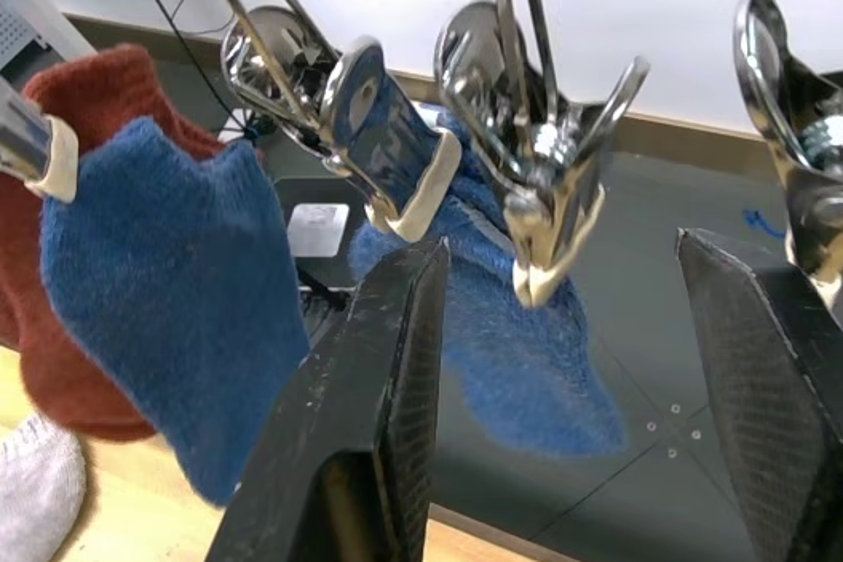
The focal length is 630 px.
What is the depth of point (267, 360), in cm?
23.0
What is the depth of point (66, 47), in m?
0.979
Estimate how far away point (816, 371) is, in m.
0.063
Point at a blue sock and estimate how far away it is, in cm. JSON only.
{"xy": [171, 281], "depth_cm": 18.3}
